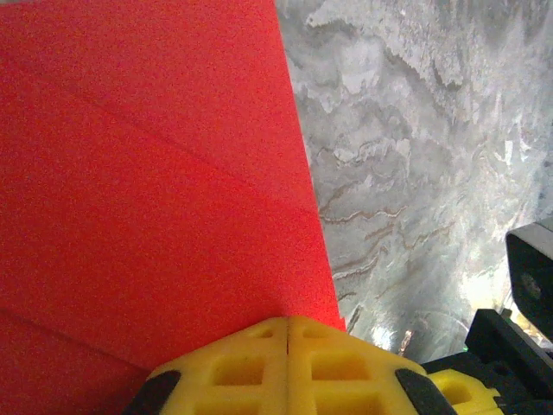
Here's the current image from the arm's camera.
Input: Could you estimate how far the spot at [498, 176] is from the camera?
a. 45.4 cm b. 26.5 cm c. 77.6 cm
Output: b
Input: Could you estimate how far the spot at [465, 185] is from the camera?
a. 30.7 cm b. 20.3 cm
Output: b
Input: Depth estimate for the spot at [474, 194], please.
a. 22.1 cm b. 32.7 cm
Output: a
